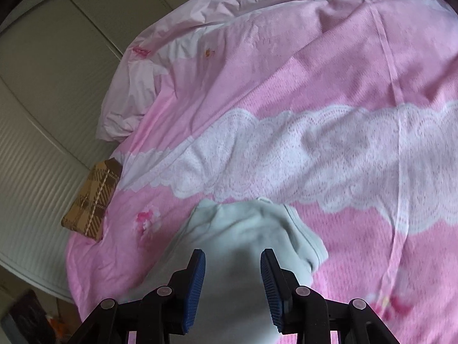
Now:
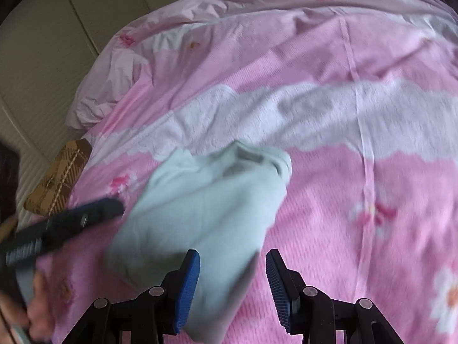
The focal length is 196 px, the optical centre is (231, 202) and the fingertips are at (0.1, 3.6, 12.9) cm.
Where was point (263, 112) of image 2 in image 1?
[283, 148]
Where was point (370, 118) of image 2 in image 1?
[414, 162]
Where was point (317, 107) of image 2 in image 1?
[349, 144]
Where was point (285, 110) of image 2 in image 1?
[311, 146]
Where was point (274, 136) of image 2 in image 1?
[296, 181]
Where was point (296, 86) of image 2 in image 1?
[324, 111]
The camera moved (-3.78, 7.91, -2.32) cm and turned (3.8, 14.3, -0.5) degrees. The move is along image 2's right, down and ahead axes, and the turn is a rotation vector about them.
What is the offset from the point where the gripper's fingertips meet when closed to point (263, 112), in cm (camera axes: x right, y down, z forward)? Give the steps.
Match in image 1: (283, 148)
Lens distortion: too large to triangulate
Estimated depth ≈ 24.8 cm
Right of the camera ≈ 4.3 cm
Down from the camera ≈ -12.4 cm
From the fingertips = (right, down, depth) - fingertips = (4.3, -12.4, 24.8) - (0.1, 3.6, 12.9) = (4.2, -16.0, 11.9) cm
Is that point where the fingertips would close? no
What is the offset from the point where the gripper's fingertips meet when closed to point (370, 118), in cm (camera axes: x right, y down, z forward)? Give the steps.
Match in image 1: (414, 162)
Lens distortion: too large to triangulate
Estimated depth ≈ 18.2 cm
Right of the camera ≈ 17.3 cm
Down from the camera ≈ -10.4 cm
From the fingertips = (right, down, depth) - fingertips = (17.3, -10.4, 18.2) - (0.1, 3.6, 12.9) = (17.2, -14.0, 5.3) cm
Is that point where the fingertips would close? no
